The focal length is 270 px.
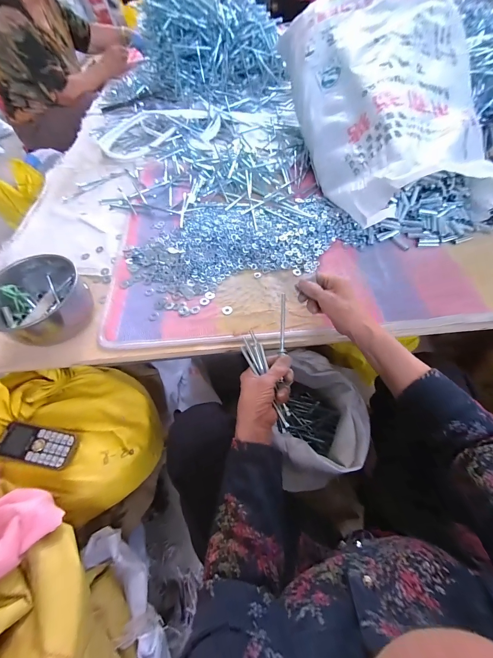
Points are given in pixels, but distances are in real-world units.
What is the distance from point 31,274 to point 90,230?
0.715 ft

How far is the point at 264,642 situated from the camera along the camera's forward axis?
0.778 ft

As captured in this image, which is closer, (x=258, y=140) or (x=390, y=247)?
(x=390, y=247)

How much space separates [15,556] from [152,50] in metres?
1.534

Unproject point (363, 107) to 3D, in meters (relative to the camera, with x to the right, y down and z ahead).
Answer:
(0.252, -0.478, 0.577)

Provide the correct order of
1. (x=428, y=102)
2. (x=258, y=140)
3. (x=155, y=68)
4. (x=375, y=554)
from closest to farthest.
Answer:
(x=375, y=554) < (x=428, y=102) < (x=258, y=140) < (x=155, y=68)

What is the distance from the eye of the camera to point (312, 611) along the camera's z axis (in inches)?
9.73

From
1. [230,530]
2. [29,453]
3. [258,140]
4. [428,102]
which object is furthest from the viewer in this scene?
[258,140]

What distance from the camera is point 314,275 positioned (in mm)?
444

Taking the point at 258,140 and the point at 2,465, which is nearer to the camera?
the point at 2,465

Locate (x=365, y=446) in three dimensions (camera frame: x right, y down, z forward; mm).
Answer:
(229, 225, 513)

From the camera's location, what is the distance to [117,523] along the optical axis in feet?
1.637

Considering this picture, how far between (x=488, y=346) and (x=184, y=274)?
844mm

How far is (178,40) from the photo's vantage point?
0.989 metres

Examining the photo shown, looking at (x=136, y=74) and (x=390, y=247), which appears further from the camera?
(x=136, y=74)

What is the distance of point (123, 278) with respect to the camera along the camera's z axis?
577 mm

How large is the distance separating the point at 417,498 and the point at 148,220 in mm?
802

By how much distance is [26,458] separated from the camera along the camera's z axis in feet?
1.403

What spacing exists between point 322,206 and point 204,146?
48.5 centimetres

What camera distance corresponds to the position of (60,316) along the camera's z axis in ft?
1.591

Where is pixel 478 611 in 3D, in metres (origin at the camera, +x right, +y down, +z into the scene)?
(0.169, 0.206, 0.194)

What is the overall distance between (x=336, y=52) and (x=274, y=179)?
12.38 inches

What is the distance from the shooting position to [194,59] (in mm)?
1040
